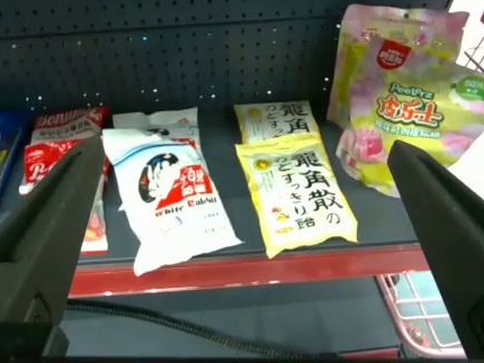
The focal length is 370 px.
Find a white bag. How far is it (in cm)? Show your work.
Pixel: (171, 189)
Endpoints: (121, 202), (208, 175)
Apparent span = sqrt((208 - 121)^2 + (202 - 175)^2) = 91 px
True span ≈ 11.5 cm
Depth = focal length * true span / apparent span = 370 * 11.5 / 91 = 46.8 cm
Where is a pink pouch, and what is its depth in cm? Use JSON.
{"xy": [402, 82], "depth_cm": 44.2}
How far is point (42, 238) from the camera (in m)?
0.084
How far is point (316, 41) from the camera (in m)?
0.556
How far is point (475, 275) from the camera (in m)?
0.085
